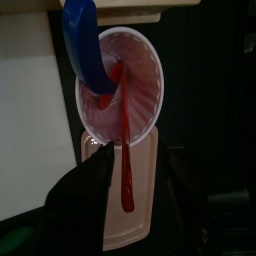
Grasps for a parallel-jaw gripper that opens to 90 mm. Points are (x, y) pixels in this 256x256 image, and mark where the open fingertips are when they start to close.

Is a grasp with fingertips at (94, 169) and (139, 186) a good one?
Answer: Yes

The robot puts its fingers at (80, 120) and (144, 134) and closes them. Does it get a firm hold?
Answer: No

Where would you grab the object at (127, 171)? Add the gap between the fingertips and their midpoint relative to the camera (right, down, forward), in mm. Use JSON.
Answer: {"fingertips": [[104, 165], [136, 174]], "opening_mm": 32, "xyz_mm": [-7, 28, 138]}

